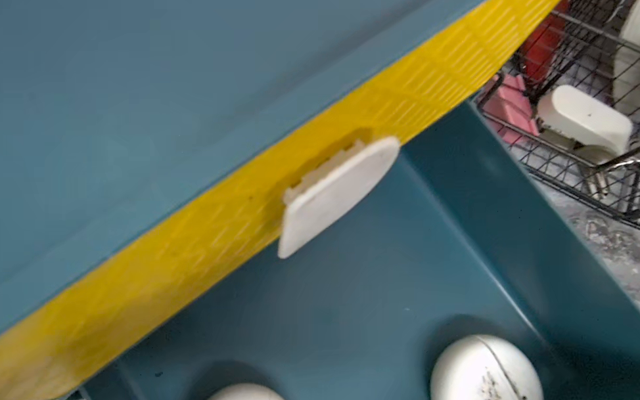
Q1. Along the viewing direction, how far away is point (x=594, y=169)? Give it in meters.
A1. It's roughly 0.324 m from the lens.

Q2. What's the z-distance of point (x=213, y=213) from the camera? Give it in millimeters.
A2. Looks like 83 mm.

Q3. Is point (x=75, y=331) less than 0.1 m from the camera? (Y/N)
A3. Y.

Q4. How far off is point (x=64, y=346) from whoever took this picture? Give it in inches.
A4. Point (x=64, y=346) sits about 3.3 in away.

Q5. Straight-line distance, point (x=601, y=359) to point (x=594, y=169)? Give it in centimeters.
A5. About 14.4 cm.

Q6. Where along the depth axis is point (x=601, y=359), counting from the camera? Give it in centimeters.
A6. Around 22.3 cm.

